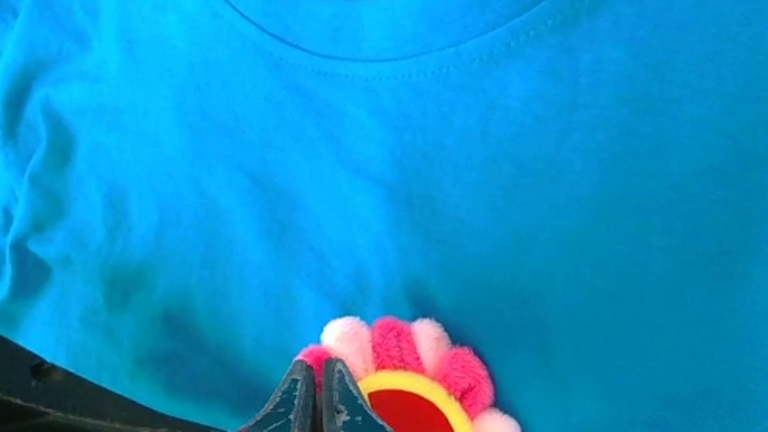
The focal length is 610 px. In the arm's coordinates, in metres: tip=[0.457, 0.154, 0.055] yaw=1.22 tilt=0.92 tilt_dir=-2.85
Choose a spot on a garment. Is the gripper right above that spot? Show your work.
Garment: at (542, 134)
Where the gripper would land: (360, 355)
Offset right in the image ~ 0.040 m
Offset up in the image ~ 0.057 m
Image right, in the arm's axes = (cos(yaw), sin(yaw)) = (cos(1.22), sin(1.22)) = (0.344, 0.939)
Image up, in the arm's axes = (-sin(yaw), cos(yaw)) = (-0.939, 0.344)
Move = offset right * image right + offset up * image up = 0.040 * (0.344, 0.939) + 0.057 * (-0.939, 0.344) = (-0.040, 0.057) m
Target = tip + move = (0.457, 0.154) + (-0.040, 0.057) = (0.417, 0.211) m
Distance to move = sqrt((-0.040)**2 + 0.057**2) = 0.070 m
Lined up (within 0.02 m)? 0.070 >= 0.02, so no
